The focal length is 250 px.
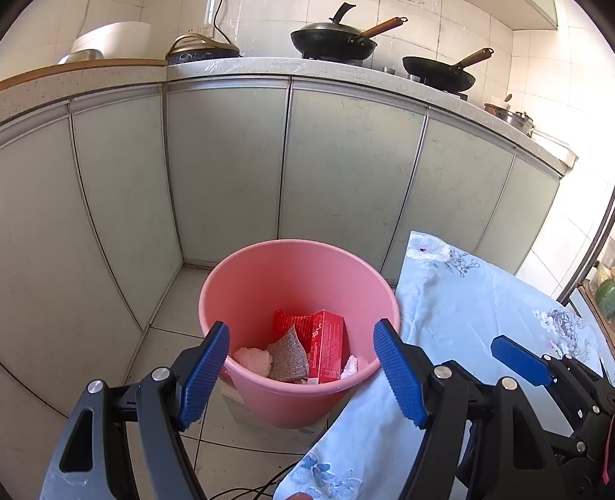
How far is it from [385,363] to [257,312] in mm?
304

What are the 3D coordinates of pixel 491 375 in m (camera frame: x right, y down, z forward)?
(0.220, 0.146, 0.206)

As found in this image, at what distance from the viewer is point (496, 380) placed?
0.200 metres

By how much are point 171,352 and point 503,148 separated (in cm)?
128.1

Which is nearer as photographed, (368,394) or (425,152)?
(368,394)

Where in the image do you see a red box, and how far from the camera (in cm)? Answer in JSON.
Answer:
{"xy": [325, 345], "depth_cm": 33.5}

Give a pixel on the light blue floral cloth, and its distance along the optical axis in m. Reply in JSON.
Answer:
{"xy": [466, 301], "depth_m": 0.306}

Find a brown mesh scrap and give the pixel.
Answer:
[286,356]

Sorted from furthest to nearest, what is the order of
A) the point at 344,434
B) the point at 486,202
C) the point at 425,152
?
the point at 486,202 → the point at 425,152 → the point at 344,434

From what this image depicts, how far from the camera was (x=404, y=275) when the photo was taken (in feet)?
1.122

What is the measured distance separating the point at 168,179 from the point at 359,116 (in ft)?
2.044

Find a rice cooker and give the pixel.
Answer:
(203, 54)

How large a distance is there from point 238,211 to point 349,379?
69.3 cm

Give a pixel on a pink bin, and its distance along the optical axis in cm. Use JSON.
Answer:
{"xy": [264, 276], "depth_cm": 35.8}

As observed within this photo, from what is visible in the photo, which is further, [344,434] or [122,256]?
[122,256]

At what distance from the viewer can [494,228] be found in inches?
31.25

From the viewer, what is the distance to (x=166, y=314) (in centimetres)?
73.9

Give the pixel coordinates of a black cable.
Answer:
(249,490)

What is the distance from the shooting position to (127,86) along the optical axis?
0.372 m

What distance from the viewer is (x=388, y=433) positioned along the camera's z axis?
15.3 cm

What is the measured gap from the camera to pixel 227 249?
2.874ft

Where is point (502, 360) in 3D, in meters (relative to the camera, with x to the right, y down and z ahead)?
(0.144, 0.079, 0.127)

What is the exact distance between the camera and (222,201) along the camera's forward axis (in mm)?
764
